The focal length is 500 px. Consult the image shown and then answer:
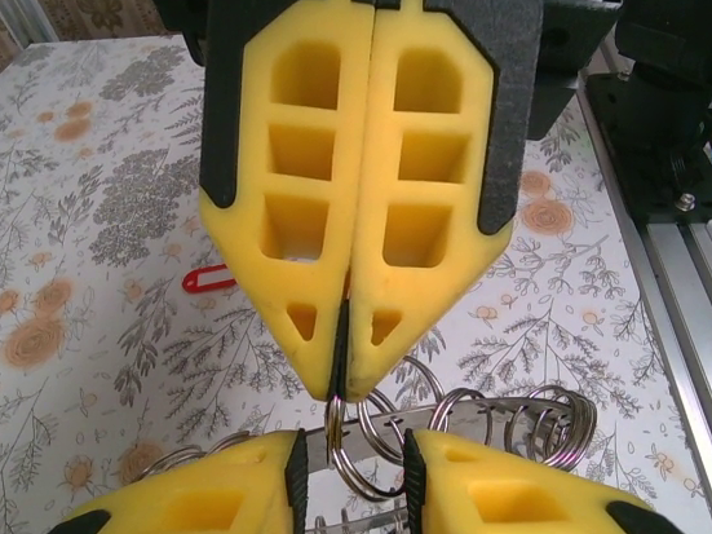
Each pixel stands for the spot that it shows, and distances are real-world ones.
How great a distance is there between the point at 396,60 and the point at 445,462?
62 mm

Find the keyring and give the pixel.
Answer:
(441, 410)

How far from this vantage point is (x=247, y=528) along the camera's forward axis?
0.198 ft

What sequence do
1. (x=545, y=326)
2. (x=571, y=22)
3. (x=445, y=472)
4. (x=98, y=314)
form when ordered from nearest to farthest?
(x=445, y=472) < (x=571, y=22) < (x=545, y=326) < (x=98, y=314)

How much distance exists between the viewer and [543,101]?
0.413 feet

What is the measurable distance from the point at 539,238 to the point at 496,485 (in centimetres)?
33.8

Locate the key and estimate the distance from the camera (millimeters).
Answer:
(206, 279), 386 millimeters

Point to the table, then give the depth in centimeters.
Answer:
[47, 216], 45.4 centimeters

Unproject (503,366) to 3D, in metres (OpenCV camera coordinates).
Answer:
(0.093, 0.063, 0.319)

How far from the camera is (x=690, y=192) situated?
0.387 metres

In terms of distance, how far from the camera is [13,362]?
0.353 metres

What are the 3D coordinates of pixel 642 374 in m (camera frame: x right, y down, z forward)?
(0.175, 0.065, 0.307)

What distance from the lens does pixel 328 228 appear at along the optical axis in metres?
0.079

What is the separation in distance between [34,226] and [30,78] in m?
0.306

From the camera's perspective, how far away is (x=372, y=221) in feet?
0.260

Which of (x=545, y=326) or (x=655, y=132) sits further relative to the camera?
(x=655, y=132)

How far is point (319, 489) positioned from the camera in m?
0.280

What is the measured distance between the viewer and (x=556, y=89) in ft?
0.400

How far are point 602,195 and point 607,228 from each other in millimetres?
37

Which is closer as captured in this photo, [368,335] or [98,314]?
[368,335]
